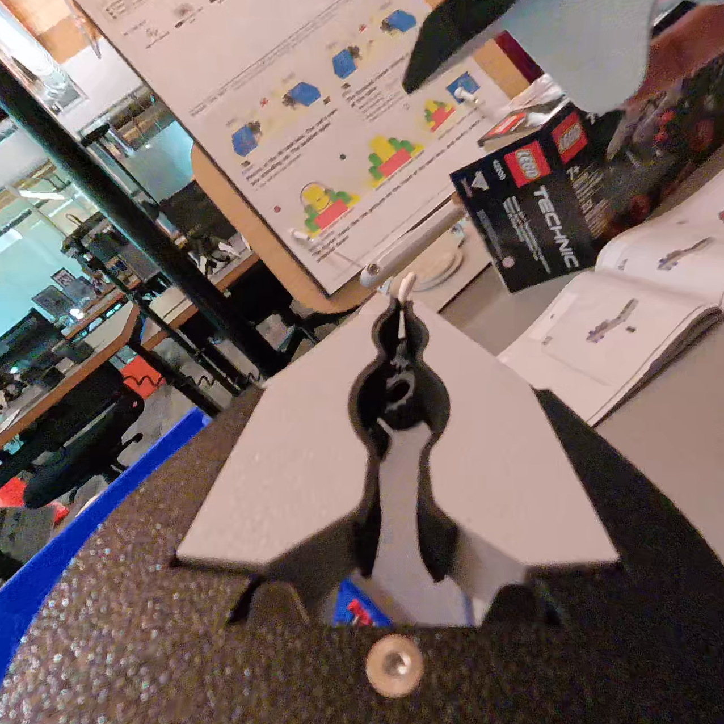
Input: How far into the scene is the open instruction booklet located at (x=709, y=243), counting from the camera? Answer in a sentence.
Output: It's 32.3 centimeters away.
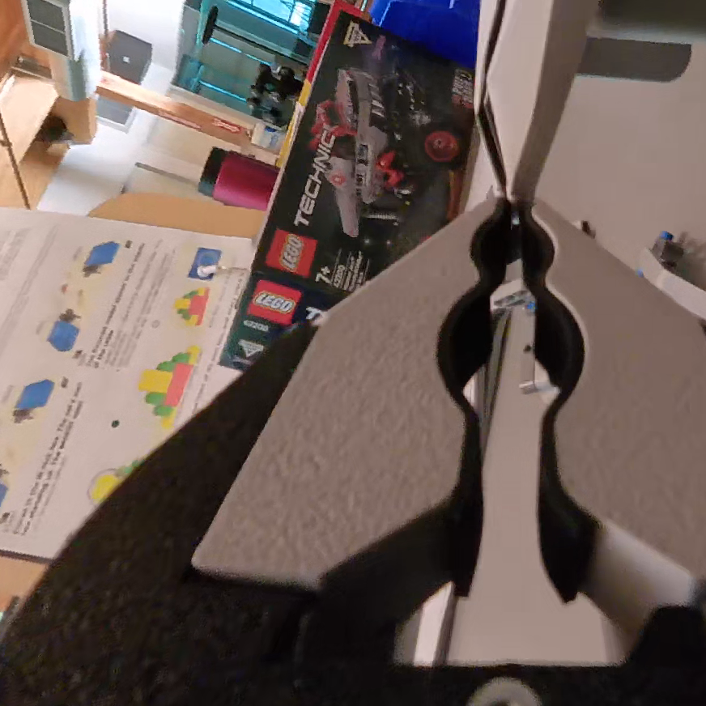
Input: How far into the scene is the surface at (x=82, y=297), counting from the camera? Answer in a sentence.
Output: It's 64.9 centimeters away.
